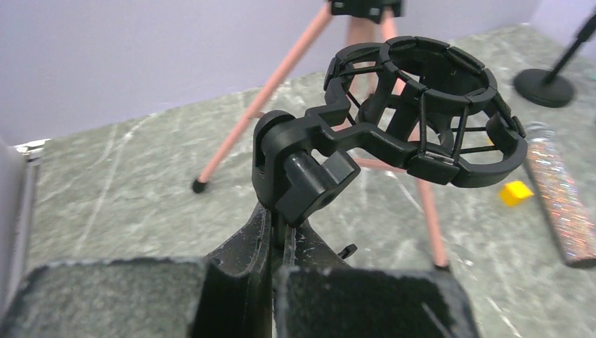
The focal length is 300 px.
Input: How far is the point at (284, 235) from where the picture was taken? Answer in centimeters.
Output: 10.1 cm
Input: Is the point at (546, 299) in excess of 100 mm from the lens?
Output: Yes
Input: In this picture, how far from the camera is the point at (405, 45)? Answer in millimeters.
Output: 152 mm
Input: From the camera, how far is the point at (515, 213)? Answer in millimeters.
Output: 428 mm
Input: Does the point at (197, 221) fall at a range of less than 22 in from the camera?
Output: Yes
